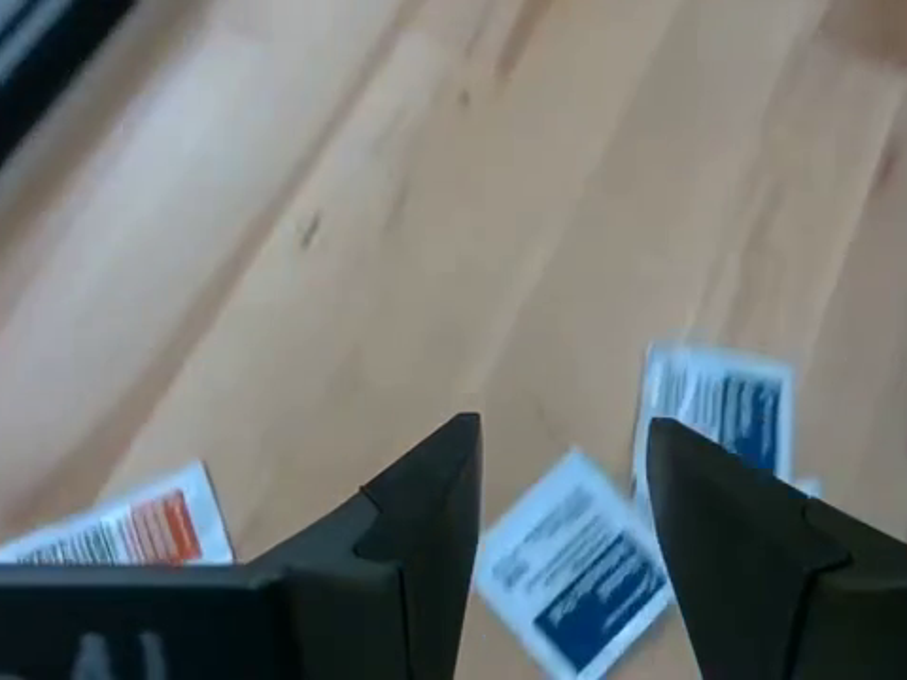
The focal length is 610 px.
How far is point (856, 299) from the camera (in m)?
0.206
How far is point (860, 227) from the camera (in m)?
0.214
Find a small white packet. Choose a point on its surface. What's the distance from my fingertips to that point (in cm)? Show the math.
Where the fingertips would meet: pixel (576, 452), depth ≈ 11.0 cm
Small white packet: pixel (573, 584), depth ≈ 17.8 cm
Ahead = object depth - fingertip depth = 17.8 - 11.0 = 6.8 cm
Right of the fingertips ≈ 0.5 cm
Down from the fingertips ≈ 5.1 cm
Total distance = √(ahead² + right² + down²) = √(6.8² + 0.5² + 5.1²) = 8.5 cm
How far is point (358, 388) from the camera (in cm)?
19.3
